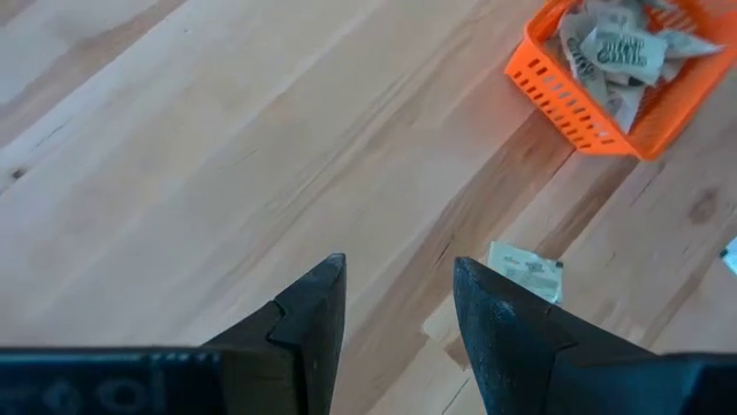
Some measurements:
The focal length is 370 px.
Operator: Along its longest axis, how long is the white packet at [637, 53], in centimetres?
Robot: 5.4
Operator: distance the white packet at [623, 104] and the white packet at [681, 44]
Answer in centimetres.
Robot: 5.4
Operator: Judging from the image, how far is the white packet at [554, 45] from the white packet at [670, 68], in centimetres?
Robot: 8.1
